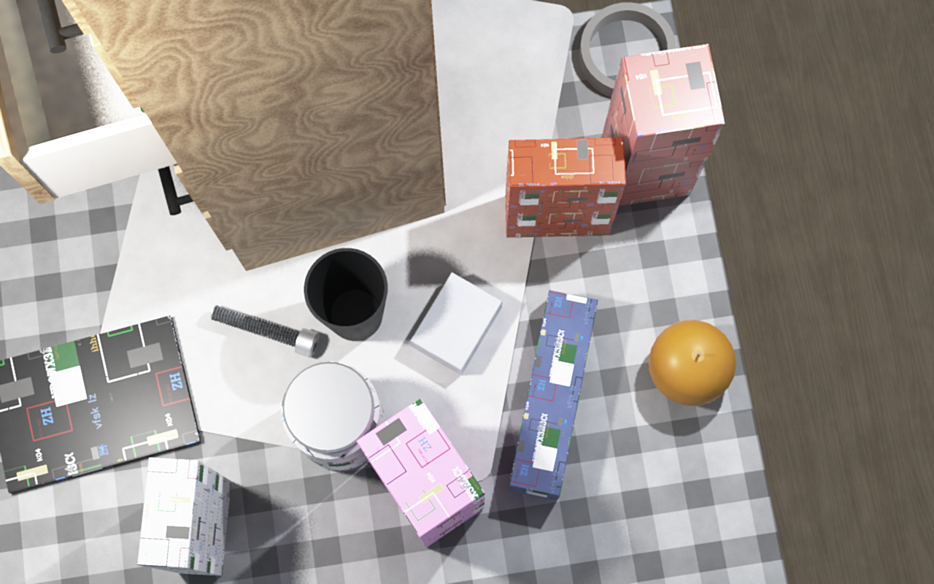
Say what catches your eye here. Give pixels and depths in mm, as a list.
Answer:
- box (184, 517): 1174 mm

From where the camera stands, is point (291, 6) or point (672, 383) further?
point (672, 383)

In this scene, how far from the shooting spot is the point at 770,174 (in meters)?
2.302

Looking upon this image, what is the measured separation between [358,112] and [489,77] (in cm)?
37.5

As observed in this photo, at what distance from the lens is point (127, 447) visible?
1341 mm

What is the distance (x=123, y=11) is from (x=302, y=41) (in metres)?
0.141

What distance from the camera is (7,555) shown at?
1331 mm

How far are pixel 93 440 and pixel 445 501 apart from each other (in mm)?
363

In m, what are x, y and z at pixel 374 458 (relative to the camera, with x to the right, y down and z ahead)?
(-0.076, 0.137, 1.198)

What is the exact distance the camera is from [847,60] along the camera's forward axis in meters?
2.345

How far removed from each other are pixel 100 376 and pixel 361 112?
0.434 meters

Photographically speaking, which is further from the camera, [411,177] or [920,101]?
[920,101]

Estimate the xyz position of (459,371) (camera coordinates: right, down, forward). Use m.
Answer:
(-0.007, 0.074, 1.351)

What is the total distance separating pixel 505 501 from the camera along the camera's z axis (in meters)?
1.340

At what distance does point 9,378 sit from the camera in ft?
4.450

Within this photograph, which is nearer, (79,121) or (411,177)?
(79,121)

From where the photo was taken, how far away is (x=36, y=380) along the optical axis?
135.6cm

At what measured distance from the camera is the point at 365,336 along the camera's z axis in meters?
1.354
